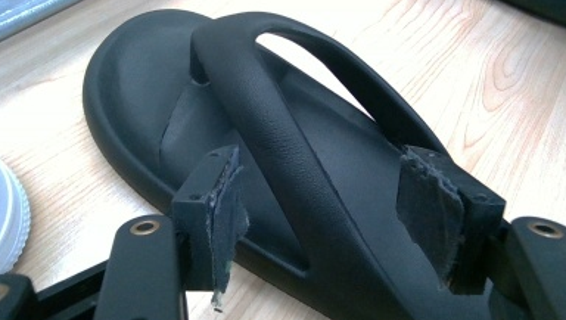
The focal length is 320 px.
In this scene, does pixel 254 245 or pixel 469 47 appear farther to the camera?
pixel 469 47

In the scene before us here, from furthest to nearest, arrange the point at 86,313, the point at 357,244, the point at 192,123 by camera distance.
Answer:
1. the point at 192,123
2. the point at 357,244
3. the point at 86,313

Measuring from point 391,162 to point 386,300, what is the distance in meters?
0.075

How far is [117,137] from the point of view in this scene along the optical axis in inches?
6.17

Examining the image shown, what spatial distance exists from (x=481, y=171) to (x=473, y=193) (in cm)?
16.9

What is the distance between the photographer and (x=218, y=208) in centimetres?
7.8

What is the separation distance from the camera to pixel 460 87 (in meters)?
0.249

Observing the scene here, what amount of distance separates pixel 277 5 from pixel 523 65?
0.222m

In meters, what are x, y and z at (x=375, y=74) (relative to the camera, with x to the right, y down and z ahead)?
(0.047, -0.043, 0.162)

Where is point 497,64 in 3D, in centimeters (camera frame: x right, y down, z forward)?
(18.5, -8.3, 27.1)

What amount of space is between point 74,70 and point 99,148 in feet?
0.207

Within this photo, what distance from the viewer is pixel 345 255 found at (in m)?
0.128

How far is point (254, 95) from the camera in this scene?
0.135 meters

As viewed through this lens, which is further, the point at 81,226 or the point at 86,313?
the point at 81,226

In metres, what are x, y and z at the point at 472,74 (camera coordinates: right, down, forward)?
(0.156, -0.070, 0.259)

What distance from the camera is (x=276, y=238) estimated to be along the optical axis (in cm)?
14.1

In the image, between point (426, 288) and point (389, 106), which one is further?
point (389, 106)

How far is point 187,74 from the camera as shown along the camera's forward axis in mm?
186

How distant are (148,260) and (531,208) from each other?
0.244m

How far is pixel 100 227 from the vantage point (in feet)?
0.507

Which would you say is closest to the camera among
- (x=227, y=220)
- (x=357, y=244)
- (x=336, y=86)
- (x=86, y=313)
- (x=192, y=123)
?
(x=86, y=313)

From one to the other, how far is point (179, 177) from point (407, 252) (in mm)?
117

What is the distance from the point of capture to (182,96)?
179 millimetres
